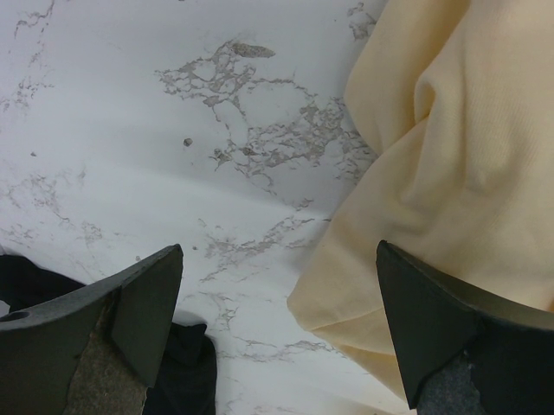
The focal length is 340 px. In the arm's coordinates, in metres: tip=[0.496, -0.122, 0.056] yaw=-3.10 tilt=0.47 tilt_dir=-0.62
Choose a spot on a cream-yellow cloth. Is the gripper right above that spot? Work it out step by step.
Cream-yellow cloth: at (451, 86)
Spot straight below the gripper: (306, 204)
Offset right in the picture ≈ 0.052 m
Offset up in the picture ≈ 0.073 m
Picture right, in the arm's axes = (cos(yaw), sin(yaw)) = (cos(-3.10), sin(-3.10)) = (-0.999, -0.042)
Picture up, in the arm's axes = (-sin(yaw), cos(yaw)) = (0.042, -0.999)
Move = offset right × picture right + offset up × picture up = 0.052 × (-0.999, -0.042) + 0.073 × (0.042, -0.999) = (-0.049, -0.075) m
New position = tip + move = (0.496, -0.122) + (-0.049, -0.075) = (0.447, -0.197) m
Length of the move = √((-0.049)² + (-0.075)²) = 0.090 m
Lined up (within 0.02 m)? 0.090 ≥ 0.02, so no
